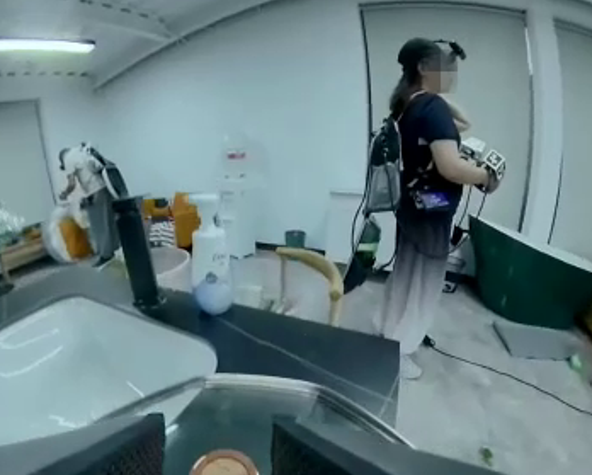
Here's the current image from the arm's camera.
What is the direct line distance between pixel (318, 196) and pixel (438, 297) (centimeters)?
Around 179.8 cm.
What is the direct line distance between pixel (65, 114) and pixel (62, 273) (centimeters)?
Around 433.3 cm.
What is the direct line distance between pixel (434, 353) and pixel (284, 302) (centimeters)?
Around 109.1 cm.
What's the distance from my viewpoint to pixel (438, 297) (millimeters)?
Around 1124 mm.
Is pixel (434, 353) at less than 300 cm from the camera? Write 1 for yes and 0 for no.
1
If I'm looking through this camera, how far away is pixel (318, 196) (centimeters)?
Around 275.0 cm.
